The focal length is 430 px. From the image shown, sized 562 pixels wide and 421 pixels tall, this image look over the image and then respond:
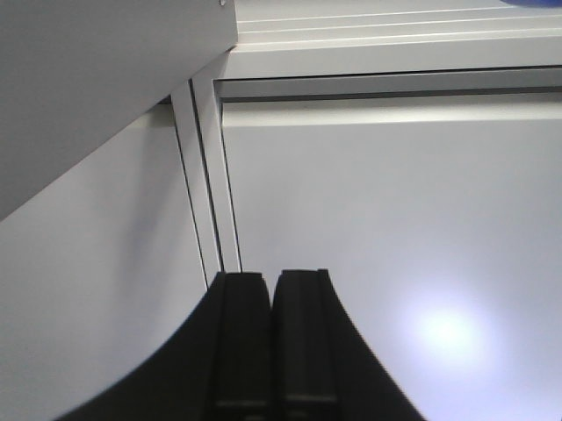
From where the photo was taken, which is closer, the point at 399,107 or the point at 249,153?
the point at 399,107

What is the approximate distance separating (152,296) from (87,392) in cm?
25.3

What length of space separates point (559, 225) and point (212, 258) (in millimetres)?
356

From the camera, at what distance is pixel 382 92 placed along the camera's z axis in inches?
15.18

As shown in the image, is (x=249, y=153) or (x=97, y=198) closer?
(x=249, y=153)

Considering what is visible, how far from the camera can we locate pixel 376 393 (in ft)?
0.228

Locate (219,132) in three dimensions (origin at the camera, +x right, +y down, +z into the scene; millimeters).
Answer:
(-49, -56, 415)

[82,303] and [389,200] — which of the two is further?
[82,303]

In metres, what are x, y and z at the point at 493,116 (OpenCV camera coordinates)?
(0.193, -0.065, 0.377)

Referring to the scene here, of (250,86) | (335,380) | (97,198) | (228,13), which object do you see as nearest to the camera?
(335,380)

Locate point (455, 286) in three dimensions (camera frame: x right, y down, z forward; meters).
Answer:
(0.201, 0.103, 0.475)

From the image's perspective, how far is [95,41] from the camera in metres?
0.202

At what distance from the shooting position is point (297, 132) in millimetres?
407

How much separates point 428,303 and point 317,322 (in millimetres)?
448

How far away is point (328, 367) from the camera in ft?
0.251

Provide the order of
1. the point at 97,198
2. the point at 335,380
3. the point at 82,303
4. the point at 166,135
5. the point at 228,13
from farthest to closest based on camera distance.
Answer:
the point at 82,303 > the point at 97,198 > the point at 166,135 > the point at 228,13 > the point at 335,380

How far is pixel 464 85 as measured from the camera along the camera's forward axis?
0.369 m

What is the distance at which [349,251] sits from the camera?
0.467 metres

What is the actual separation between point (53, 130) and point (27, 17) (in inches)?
1.77

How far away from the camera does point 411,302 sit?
1.623 ft

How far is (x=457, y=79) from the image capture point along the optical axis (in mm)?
366

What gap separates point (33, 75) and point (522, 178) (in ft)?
1.306

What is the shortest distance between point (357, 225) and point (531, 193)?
0.532 feet
